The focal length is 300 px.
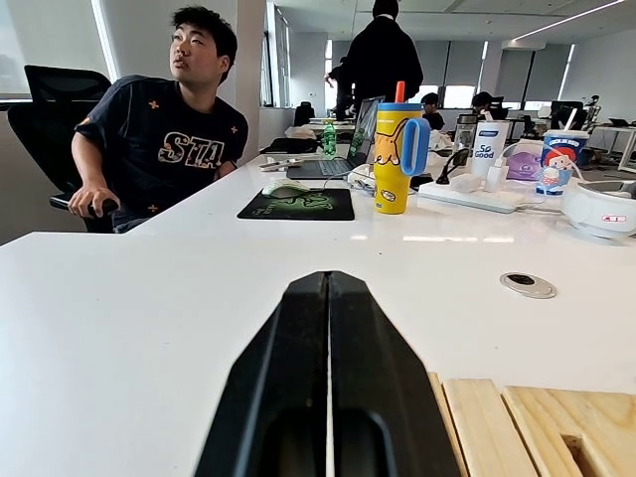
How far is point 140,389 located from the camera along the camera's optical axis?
0.743ft

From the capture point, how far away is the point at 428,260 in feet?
1.393

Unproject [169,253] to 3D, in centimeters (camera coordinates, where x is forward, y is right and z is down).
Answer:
(44.1, -22.7, -1.0)

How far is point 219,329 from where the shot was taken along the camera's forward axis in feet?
0.943

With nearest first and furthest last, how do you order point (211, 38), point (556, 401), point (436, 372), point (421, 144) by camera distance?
1. point (556, 401)
2. point (436, 372)
3. point (421, 144)
4. point (211, 38)

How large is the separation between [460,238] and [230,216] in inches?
17.19

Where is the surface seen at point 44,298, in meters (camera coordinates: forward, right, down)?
(0.335, -0.313, 0.042)

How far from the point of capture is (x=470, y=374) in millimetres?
240

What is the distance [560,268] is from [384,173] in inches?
13.25

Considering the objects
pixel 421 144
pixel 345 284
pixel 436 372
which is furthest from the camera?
pixel 421 144

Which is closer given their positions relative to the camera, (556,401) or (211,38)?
(556,401)

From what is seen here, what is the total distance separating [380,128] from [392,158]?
0.062 metres

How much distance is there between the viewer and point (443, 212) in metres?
0.649

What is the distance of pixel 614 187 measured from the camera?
0.604 metres

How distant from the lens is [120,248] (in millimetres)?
455

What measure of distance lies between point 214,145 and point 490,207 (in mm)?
963

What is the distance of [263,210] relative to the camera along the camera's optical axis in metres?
0.654

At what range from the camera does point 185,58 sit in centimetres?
93.4

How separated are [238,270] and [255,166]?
2.808 feet

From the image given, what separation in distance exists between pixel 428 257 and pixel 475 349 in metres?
0.189

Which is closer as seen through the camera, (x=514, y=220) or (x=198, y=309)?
(x=198, y=309)

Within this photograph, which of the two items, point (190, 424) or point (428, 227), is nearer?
point (190, 424)

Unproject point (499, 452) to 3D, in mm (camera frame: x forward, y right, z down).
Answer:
(159, 92, 102)
